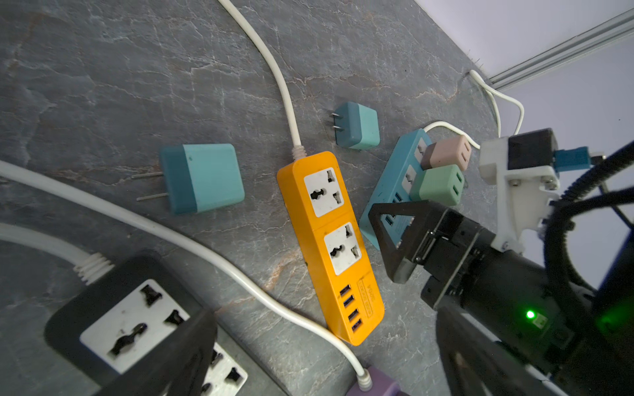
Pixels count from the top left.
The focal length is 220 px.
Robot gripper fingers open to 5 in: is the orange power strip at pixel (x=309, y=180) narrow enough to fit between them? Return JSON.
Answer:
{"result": true}
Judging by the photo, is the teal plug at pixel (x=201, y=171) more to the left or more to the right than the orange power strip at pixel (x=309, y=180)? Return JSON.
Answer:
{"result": "left"}
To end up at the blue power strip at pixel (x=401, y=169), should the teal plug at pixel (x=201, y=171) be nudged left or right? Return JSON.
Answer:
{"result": "right"}
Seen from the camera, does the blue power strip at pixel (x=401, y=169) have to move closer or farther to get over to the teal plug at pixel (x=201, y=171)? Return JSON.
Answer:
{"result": "closer"}
